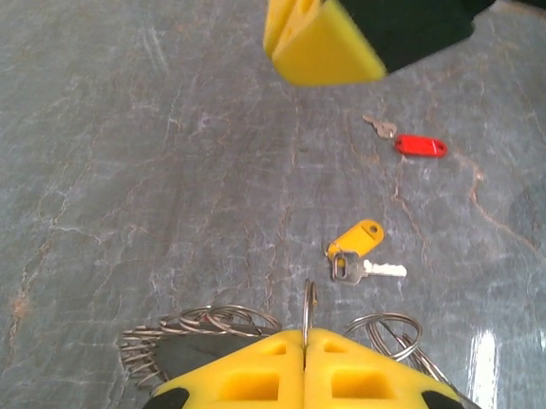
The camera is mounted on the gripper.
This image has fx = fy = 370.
Operator: If the red key at (414, 145) were pushed sideways toward the image's nearest edge, would it go left or right?
Options: right | left
Robot: right
Operator: Where would the red key at (414, 145) land, top or bottom, once the image is given a quarter-turn clockwise?
Options: top | bottom
Robot: bottom
